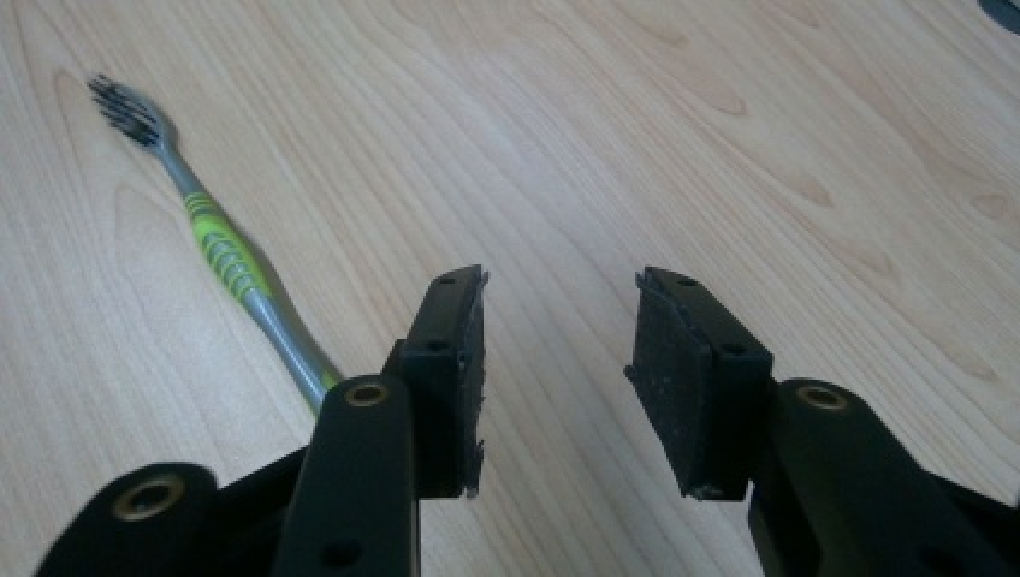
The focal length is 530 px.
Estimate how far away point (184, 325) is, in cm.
17.4
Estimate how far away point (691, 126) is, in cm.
21.4
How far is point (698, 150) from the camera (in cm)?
21.1
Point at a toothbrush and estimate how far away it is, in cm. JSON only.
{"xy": [133, 114], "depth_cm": 18.5}
